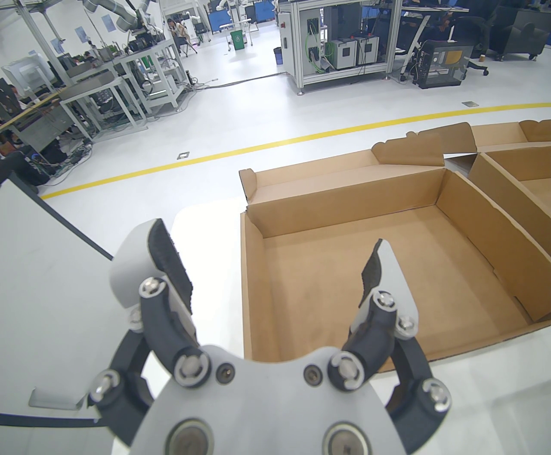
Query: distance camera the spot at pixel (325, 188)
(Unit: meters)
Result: approximately 0.31 m
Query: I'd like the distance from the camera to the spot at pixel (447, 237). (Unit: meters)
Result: approximately 0.29 m
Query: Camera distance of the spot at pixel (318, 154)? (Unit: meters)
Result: approximately 1.74 m
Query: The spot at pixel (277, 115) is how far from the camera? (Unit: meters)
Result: approximately 2.35 m
